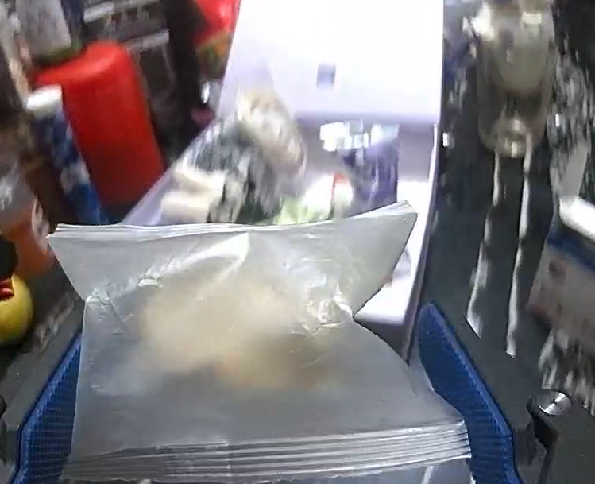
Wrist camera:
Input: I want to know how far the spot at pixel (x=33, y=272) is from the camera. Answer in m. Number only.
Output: 0.387
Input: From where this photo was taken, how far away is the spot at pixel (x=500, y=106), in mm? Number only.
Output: 437
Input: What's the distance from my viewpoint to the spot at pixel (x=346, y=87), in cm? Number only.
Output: 44.4
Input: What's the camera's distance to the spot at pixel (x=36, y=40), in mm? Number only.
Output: 379
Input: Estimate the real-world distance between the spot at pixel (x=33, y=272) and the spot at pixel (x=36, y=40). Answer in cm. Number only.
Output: 21.5
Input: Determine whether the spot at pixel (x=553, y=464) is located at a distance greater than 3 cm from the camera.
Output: yes
